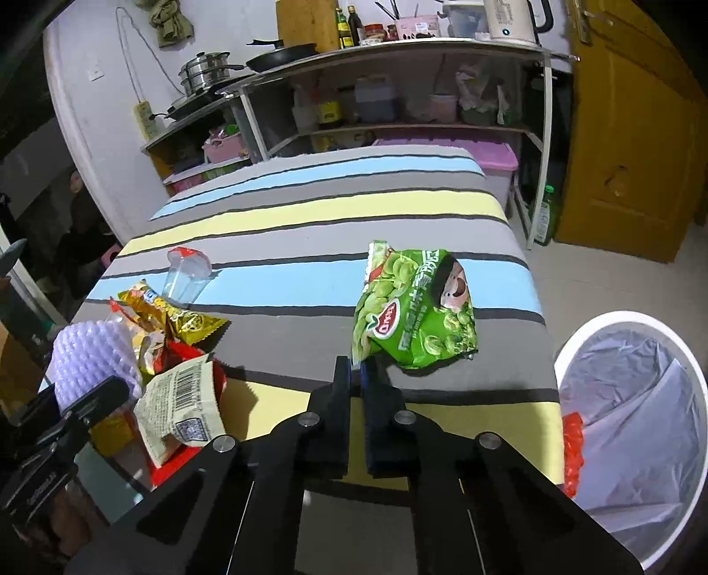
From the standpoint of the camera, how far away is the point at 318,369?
148 mm

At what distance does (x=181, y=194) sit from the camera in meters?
0.451

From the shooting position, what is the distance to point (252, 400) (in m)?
0.142

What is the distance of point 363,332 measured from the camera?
125mm

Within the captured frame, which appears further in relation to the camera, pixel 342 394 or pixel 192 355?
pixel 192 355

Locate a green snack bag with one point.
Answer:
[413, 314]

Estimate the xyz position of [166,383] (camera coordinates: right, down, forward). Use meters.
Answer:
(-0.109, 0.051, 0.127)

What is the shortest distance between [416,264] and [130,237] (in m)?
1.550

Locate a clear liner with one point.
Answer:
(637, 411)

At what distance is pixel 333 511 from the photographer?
0.308 feet

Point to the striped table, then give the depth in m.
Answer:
(336, 207), 0.263 m

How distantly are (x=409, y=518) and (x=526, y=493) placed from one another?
0.217ft

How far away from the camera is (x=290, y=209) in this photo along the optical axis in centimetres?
28.3

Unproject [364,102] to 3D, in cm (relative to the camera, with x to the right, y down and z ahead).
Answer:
(5.0, -78.8, 90.1)

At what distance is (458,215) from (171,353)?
0.803ft

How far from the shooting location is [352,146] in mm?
1133

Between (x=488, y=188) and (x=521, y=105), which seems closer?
(x=488, y=188)

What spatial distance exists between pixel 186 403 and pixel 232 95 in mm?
1040

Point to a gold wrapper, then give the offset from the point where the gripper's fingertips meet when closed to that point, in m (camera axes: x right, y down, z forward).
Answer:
[173,316], offset (-0.130, -0.022, 0.037)

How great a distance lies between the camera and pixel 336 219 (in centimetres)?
24.8

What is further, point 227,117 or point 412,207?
point 227,117
